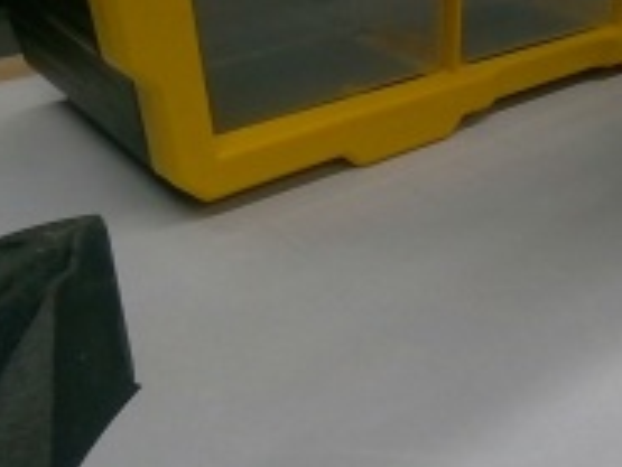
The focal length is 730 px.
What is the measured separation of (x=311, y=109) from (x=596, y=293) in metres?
0.13

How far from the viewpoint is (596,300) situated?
221mm

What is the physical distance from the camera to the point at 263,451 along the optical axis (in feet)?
0.59

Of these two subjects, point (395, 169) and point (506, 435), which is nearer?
point (506, 435)

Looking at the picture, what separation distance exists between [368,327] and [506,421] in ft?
0.18

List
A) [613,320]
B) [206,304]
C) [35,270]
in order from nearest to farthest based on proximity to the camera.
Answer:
1. [35,270]
2. [613,320]
3. [206,304]

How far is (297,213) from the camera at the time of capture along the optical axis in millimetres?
278

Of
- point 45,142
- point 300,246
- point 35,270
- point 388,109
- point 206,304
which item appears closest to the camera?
point 35,270

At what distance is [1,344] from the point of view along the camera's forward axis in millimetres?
73

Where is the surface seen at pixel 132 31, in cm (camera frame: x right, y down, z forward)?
(-5.0, -5.9, 23.4)

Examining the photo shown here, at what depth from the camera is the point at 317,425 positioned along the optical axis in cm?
18.8

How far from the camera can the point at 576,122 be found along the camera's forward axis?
336 millimetres

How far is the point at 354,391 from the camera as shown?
0.645 feet

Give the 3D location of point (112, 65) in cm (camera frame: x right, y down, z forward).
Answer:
(-6.0, -5.2, 24.8)

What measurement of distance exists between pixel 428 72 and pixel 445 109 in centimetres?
1.7

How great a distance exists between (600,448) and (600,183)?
0.14 m

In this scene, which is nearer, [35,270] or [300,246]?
[35,270]

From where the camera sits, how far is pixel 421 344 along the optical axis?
0.690ft

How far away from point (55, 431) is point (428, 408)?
0.13 meters

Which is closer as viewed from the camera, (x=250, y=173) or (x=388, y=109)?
(x=250, y=173)

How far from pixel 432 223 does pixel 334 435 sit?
0.11m

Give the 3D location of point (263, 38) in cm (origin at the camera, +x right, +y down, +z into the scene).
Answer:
(-1.5, -6.8, 27.0)

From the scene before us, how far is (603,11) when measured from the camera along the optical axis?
368mm
